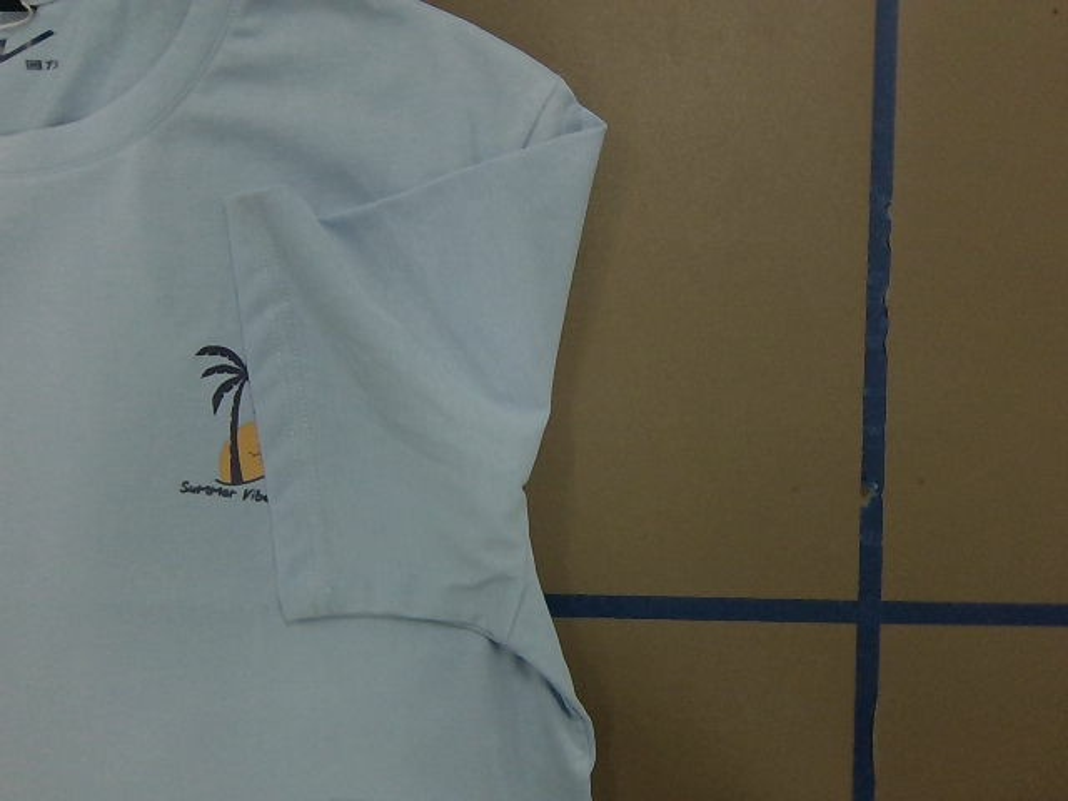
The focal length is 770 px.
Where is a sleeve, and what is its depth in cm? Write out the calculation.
Location: (403, 316)
Edge pixels: (243, 347), (551, 374)
Span in pixels = sqrt((551 - 243)**2 + (374 - 347)**2) = 309 px
Actual span ~ 13.1 cm
Depth = focal length * actual span / span in pixels = 770 * 13.1 / 309 = 32.6 cm
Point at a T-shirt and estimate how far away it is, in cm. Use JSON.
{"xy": [291, 221], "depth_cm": 33.0}
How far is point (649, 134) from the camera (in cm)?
33.5
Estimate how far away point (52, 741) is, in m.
0.320
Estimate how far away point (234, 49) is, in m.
0.331
